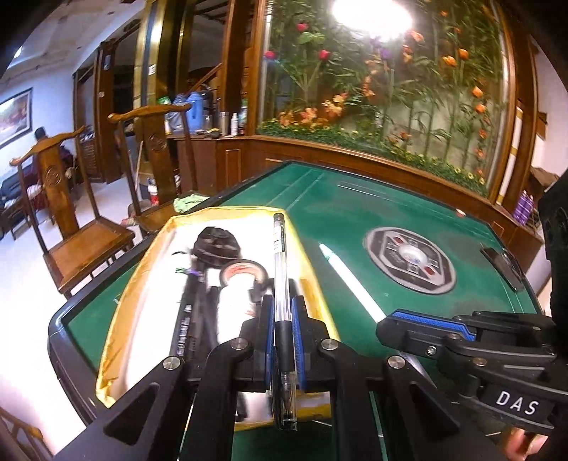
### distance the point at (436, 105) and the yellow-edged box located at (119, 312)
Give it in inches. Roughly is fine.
65

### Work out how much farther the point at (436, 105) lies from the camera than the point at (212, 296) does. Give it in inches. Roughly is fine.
27

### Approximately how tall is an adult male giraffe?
Approximately five to five and a half metres.

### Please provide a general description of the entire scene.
A green-topped table with a dark padded edge holds a yellow-edged container of assorted items, with black robotic equipment in the foreground. Wooden chairs stand to the left of the table. Behind it, a large wood-framed panel displays colourful flowers and green foliage.

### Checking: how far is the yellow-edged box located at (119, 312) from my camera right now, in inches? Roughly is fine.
6

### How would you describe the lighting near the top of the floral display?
A very bright, overexposed white glow appears near the top of the floral display.

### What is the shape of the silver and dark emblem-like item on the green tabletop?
It appears roughly oval from this viewpoint.

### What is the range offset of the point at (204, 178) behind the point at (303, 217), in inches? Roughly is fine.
45

